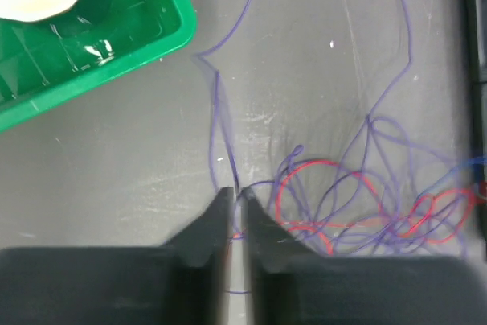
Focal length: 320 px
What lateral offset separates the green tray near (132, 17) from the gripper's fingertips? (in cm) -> 8.7 centimetres left
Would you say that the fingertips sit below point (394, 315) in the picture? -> no
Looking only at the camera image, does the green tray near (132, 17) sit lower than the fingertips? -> no
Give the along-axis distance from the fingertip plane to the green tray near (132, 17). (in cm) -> 17.2 centimetres
